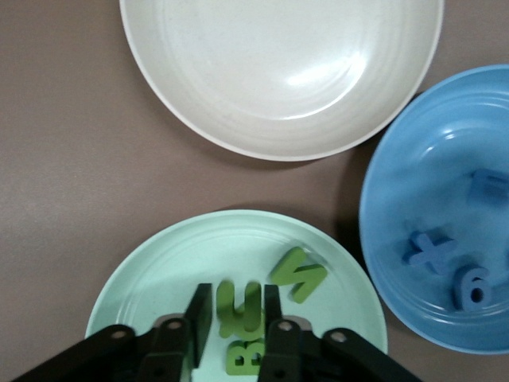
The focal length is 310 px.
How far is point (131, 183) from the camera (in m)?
0.21
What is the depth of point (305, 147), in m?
0.20
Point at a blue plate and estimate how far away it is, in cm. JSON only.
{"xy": [435, 196], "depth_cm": 22.9}
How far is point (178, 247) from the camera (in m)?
0.20
